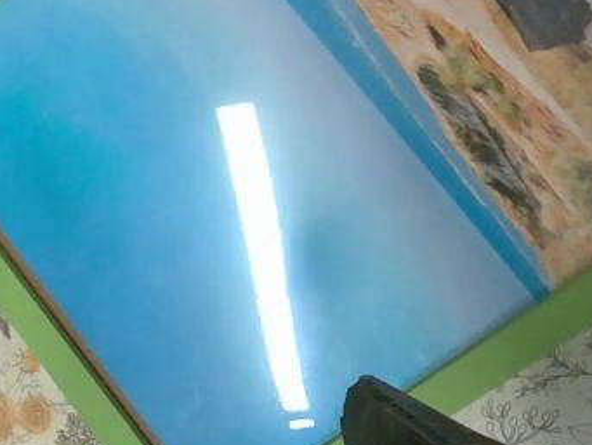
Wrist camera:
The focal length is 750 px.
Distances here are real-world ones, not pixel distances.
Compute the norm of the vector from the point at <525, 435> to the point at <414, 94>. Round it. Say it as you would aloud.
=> Eighteen centimetres.
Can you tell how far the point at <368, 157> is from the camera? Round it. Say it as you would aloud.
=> Thirty-seven centimetres.
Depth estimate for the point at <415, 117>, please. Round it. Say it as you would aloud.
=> Thirty-seven centimetres.
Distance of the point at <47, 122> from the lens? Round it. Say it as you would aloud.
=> Thirty-nine centimetres.
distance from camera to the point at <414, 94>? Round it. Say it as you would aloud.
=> Thirty-seven centimetres.
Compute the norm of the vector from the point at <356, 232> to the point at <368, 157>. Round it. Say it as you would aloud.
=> Four centimetres.
